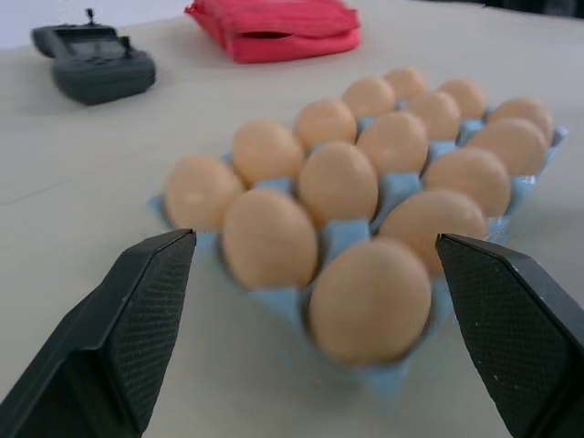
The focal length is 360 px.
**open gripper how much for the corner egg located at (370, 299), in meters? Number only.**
0.04

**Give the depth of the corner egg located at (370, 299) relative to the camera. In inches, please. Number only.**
4

